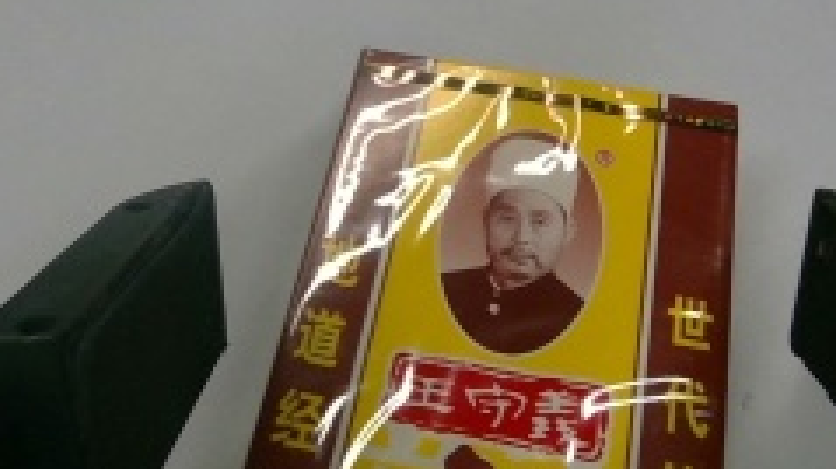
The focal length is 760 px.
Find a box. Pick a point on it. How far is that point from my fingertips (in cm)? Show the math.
Where the fingertips would meet: pixel (498, 236), depth ≈ 11.4 cm
Box: pixel (480, 467), depth ≈ 9.3 cm
Forward = object depth - fingertip depth = 9.3 - 11.4 = -2.1 cm
Right of the fingertips ≈ -0.4 cm
Down from the fingertips ≈ 2.7 cm
Total distance = √(forward² + right² + down²) = √((-2.1)² + (-0.4)² + 2.7²) = 3.4 cm
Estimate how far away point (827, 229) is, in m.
0.09
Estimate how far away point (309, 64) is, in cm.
14.6
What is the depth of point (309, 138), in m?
0.14
